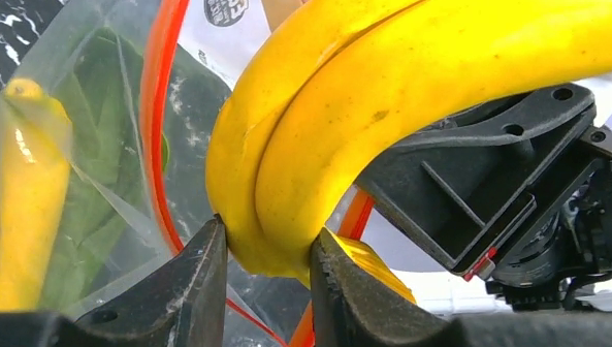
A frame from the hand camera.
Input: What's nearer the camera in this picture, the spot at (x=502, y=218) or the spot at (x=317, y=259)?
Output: spot at (x=317, y=259)
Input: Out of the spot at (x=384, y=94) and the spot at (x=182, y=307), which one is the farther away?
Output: spot at (x=384, y=94)
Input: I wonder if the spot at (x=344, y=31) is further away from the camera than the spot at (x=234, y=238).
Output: Nope.
